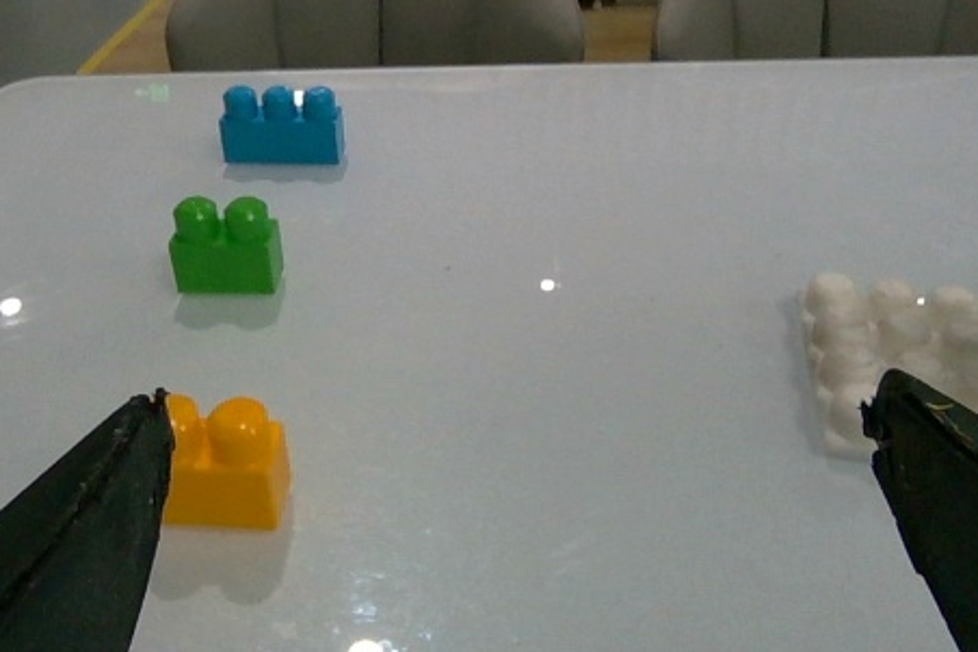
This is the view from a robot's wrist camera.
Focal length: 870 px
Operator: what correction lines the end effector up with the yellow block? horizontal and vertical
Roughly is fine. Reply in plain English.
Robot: 9 cm left and 22 cm down in the end effector's frame.
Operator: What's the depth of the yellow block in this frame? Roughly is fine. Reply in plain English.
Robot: Around 37 cm.
